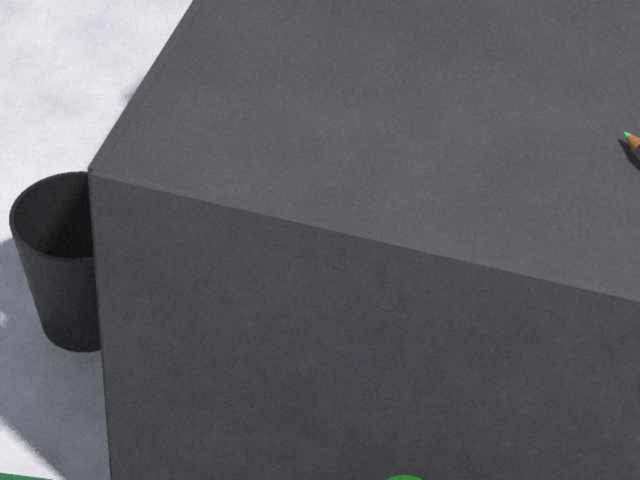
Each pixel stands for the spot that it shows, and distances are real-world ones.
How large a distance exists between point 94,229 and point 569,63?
0.849 ft

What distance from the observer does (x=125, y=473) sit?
2.327 feet

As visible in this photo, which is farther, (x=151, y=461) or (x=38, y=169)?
(x=38, y=169)

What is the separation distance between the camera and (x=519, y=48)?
65.4 centimetres

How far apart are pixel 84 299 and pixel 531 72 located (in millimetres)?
332

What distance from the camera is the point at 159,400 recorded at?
2.151 feet

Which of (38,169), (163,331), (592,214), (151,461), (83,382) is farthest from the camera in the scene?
(38,169)

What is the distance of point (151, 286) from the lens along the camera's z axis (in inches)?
23.52

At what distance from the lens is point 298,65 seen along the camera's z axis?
2.064ft

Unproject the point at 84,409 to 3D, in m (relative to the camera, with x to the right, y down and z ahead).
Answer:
(-0.154, 0.111, 0.816)

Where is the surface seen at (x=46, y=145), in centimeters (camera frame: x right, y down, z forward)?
(-22.1, -7.6, 100.6)

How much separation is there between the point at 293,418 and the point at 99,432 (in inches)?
8.40

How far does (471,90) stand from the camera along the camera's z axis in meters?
0.624

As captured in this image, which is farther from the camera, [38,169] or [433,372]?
[38,169]

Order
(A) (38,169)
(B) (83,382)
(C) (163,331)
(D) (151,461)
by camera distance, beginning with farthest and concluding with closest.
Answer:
1. (A) (38,169)
2. (B) (83,382)
3. (D) (151,461)
4. (C) (163,331)

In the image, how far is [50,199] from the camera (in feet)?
2.742

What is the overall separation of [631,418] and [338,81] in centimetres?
21.5

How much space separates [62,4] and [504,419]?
2.340 feet

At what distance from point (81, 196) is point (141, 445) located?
0.221 metres

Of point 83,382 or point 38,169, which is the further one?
point 38,169

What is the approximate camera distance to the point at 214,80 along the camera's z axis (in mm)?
615

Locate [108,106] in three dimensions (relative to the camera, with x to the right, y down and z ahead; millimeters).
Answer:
(-178, -112, 1048)

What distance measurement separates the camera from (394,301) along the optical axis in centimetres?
56.2
